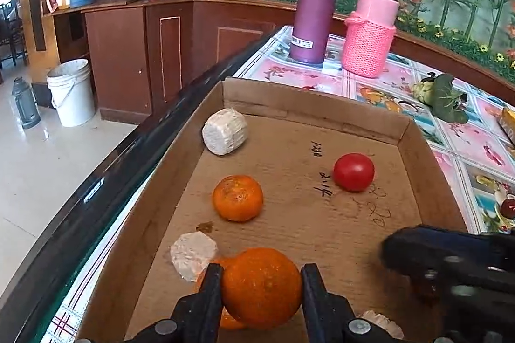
Under the rule 'ignore the purple flask unless it is the farther of it and the red tomato @ (353, 172) from the lens', is the purple flask ignored?
(1) no (2) yes
1
When the purple flask is pulled away from the pale chunk, which side of the purple flask goes last, right or left?
(1) right (2) left
2
If x increases rightward in the image, is the image x of the red tomato @ (353, 172) minus the image x of the pale chunk positive or negative?
(1) negative (2) positive
2
If the red tomato @ (353, 172) gets towed away from the middle of the image, which side goes last, left or right?
(1) left (2) right
1
If a sensor reports each object's distance from the lens in meters, which reading would be lower, the orange @ (262, 287) or the pale chunk?
(1) the orange (2) the pale chunk
1
If the camera moved only as far as the orange @ (262, 287) is away, would it still fall short of the red tomato @ (353, 172)?
(1) yes (2) no
1
